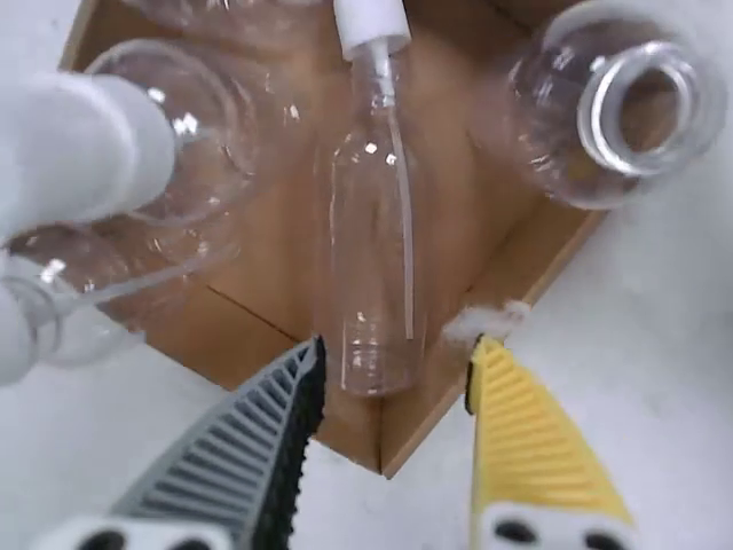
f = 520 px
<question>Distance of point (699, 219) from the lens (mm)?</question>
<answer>About 199 mm.</answer>
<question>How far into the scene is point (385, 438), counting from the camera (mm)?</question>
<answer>About 195 mm.</answer>
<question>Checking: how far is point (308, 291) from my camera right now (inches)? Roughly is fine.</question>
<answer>About 9 in.</answer>
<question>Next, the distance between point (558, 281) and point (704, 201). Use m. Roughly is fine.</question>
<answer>About 0.06 m.</answer>
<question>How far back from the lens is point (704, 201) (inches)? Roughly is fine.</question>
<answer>About 8 in.</answer>
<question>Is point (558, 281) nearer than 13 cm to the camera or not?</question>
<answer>No.</answer>
